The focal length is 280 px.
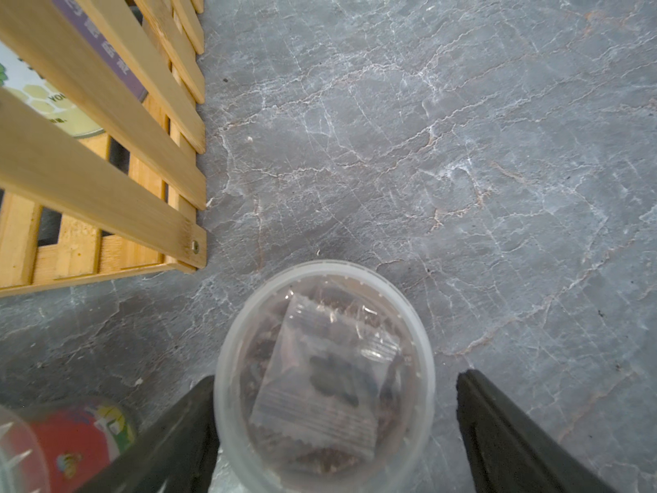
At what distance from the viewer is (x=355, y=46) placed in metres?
0.20

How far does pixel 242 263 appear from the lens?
0.16 metres

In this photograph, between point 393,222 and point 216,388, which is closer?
point 216,388

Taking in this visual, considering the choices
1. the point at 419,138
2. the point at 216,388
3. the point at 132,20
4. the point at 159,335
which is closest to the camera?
the point at 216,388

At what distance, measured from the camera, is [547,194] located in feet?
0.56

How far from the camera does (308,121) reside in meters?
0.19

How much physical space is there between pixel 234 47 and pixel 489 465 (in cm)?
26.2

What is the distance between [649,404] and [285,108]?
262mm

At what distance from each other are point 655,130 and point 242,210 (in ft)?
0.94

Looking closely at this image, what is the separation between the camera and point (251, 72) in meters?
0.20

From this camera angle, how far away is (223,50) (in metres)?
0.20

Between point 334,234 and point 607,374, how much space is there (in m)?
0.16

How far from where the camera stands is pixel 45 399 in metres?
0.15

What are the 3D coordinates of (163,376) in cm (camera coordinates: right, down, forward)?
(-8.5, 6.3, 14.9)

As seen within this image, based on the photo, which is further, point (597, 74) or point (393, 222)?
point (597, 74)

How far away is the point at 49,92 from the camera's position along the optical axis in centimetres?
13.5

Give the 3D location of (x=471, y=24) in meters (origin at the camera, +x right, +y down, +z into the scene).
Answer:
(0.114, -0.164, 0.208)

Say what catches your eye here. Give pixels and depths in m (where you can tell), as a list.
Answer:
- clear tub (325,367)
- grey table (508,170): 0.174 m
